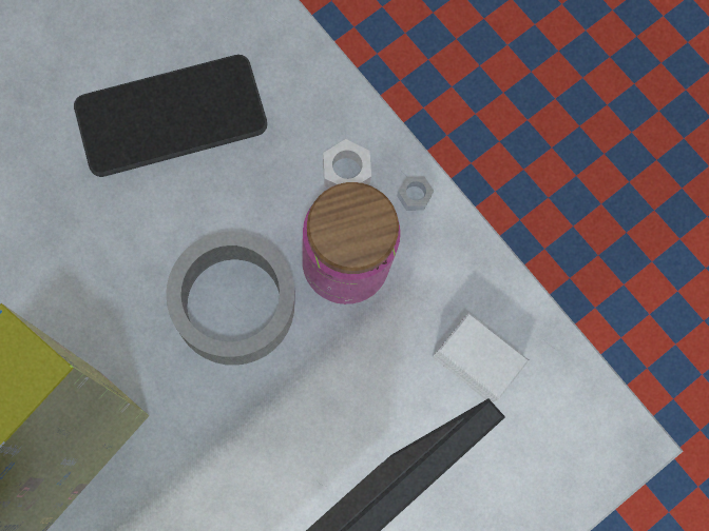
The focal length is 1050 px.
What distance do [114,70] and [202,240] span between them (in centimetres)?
19.0

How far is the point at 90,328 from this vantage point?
2.757 ft

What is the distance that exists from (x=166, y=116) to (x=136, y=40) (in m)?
0.079

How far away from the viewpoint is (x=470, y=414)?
33.8 cm

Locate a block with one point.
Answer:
[480, 358]

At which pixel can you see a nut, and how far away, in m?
(419, 183), 0.873 m

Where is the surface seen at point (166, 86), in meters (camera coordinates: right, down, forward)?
(-0.159, -0.151, 0.882)

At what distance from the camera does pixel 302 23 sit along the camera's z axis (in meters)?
0.911

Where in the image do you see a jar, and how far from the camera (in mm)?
(349, 242), 746 mm

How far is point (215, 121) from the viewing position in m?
0.877

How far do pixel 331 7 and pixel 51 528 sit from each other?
104.5cm

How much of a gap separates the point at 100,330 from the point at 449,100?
35.28 inches

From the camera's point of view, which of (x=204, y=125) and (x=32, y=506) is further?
(x=204, y=125)

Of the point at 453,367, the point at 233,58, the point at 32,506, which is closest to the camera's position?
the point at 32,506

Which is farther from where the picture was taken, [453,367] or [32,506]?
[453,367]

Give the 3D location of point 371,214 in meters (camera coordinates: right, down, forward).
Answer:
(0.012, -0.037, 0.752)

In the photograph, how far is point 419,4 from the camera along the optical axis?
5.383 ft

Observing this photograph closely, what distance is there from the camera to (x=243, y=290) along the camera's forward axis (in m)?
0.854

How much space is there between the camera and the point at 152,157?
0.867 metres

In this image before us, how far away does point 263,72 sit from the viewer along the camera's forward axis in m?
0.898
